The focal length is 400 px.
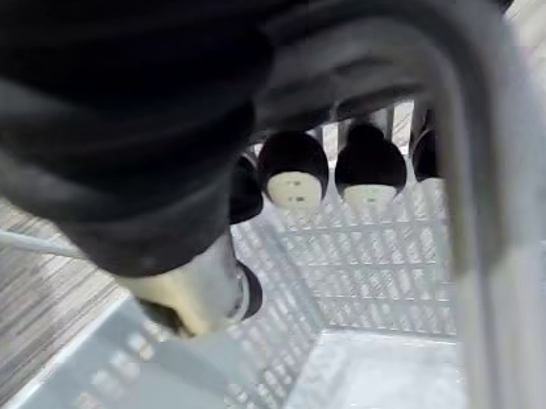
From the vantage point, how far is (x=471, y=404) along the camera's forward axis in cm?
6.6

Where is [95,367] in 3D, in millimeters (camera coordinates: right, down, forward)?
(-105, 97, 244)

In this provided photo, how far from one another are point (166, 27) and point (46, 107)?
18mm

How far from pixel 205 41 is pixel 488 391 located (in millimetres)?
69

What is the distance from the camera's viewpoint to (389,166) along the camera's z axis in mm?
123

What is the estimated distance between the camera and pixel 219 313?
0.313 ft

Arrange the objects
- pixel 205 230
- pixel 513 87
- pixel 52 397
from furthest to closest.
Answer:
1. pixel 52 397
2. pixel 205 230
3. pixel 513 87

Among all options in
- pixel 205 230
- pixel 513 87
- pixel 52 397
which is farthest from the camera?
pixel 52 397

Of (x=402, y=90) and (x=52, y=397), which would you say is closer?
(x=402, y=90)

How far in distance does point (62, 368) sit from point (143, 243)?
0.207 metres

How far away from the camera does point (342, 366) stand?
0.374m

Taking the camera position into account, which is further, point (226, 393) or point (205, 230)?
point (226, 393)

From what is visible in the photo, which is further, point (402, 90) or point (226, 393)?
point (226, 393)

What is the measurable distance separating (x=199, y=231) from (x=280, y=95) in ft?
0.093

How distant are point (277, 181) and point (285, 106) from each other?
0.151 ft

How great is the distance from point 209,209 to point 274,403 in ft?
1.115

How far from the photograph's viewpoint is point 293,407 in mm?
365

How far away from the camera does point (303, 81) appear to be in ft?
0.222

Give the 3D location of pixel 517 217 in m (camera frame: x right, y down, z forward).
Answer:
(0.035, 0.002, 0.054)

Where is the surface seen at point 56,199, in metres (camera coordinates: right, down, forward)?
(-0.032, -0.001, 0.061)

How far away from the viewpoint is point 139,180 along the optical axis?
62mm

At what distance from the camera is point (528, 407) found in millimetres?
59

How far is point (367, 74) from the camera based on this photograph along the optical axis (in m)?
0.067
